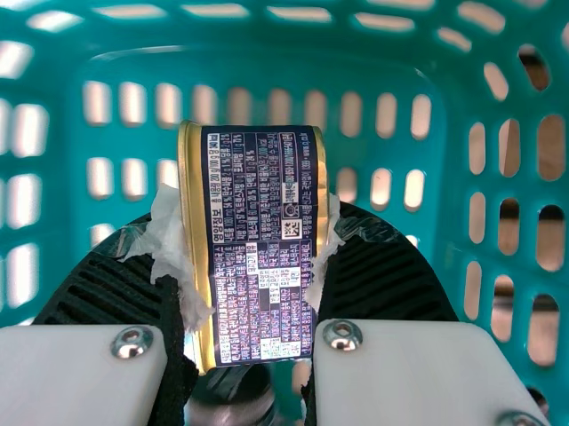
Prompt: width of the can? Answer in a sentence.
Response: In reality, the can is 4.4 cm wide.

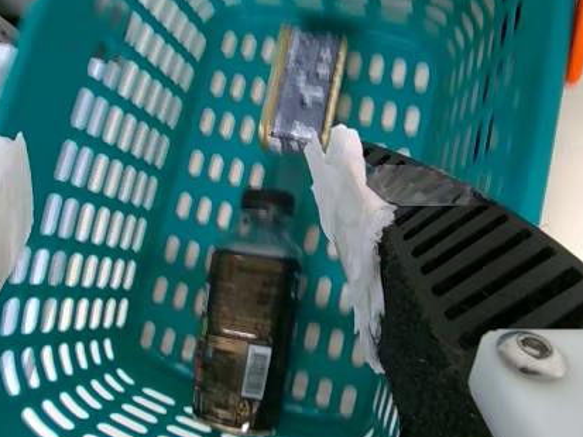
Prompt: width of the dark coffee bottle? Answer in a sentence.
Response: In reality, the dark coffee bottle is 5.9 cm wide.

